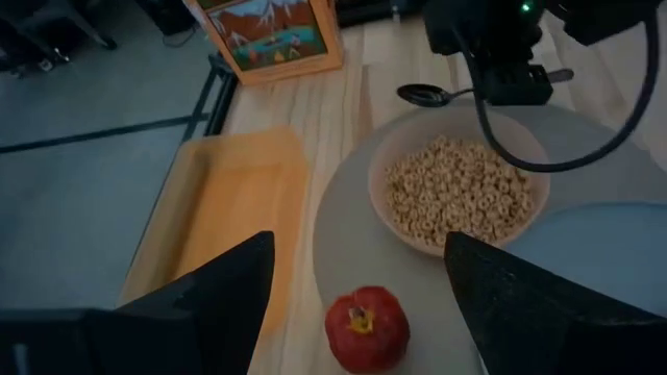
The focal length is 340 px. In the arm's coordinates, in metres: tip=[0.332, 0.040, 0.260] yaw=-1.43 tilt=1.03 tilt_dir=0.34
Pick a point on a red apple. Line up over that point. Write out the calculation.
Red apple: pixel (366, 328)
Going straight down, the gripper lands: below the image
Gap right in the image ≈ -0.043 m
Gap up in the image ≈ 0.024 m
Image right, in the arm's axes = (cos(yaw), sin(yaw)) = (cos(-1.43), sin(-1.43)) = (0.140, -0.990)
Image up, in the arm's axes = (-sin(yaw), cos(yaw)) = (0.990, 0.140)
Move = gap right × image right + gap up × image up = -0.043 × (0.140, -0.990) + 0.024 × (0.990, 0.140) = (0.018, 0.046) m
New position = tip + move = (0.332, 0.040) + (0.018, 0.046) = (0.350, 0.086) m
Length of the move = √(0.018² + 0.046²) = 0.049 m
Lined up already (within 0.02 m)? 0.049 ≥ 0.02, so no
